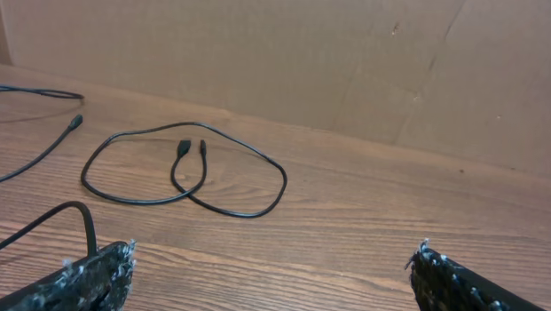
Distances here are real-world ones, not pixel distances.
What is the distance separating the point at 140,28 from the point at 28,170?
1.048 ft

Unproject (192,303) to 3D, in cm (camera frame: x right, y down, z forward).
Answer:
(-7.2, 12.7, 24.5)

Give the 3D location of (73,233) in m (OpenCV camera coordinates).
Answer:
(-0.197, 0.076, 0.278)

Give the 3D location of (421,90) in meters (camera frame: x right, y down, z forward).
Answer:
(0.300, -0.133, 0.588)

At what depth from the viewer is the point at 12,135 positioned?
388mm

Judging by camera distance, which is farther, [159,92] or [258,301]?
[159,92]

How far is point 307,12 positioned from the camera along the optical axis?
0.517 metres

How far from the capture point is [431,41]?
540 millimetres

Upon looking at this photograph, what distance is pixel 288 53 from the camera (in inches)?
21.75

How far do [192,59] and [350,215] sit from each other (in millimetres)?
410

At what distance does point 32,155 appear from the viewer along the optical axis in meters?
0.361

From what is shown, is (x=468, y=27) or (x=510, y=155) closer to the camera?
(x=468, y=27)

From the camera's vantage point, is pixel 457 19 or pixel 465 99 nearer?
pixel 457 19

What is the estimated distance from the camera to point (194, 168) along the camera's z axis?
1.353 ft

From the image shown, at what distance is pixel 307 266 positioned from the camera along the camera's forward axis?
1.000 ft

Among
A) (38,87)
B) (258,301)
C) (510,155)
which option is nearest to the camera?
(258,301)

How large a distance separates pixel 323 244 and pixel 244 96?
36.3 cm

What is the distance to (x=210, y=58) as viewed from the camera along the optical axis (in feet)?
1.827

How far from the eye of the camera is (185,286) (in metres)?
0.257

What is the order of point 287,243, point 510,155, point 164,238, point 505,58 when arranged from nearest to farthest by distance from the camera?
point 164,238 → point 287,243 → point 505,58 → point 510,155

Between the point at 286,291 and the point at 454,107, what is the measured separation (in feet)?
1.796

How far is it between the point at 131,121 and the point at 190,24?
0.676ft

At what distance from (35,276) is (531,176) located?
90.1 centimetres
